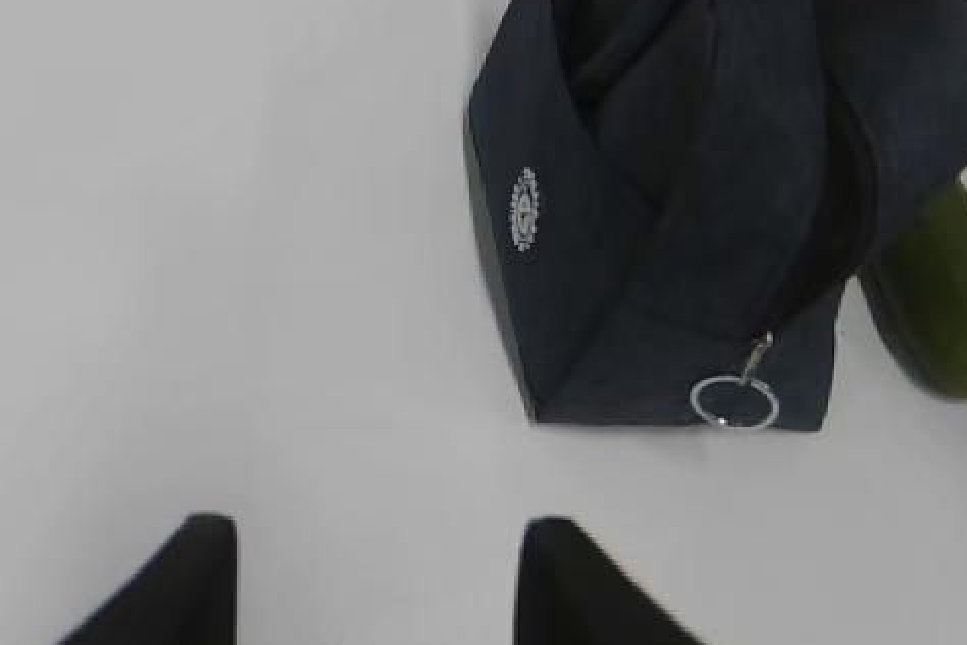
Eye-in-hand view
- jaw tip to the bag at (x=737, y=74) distance: 226 millimetres.
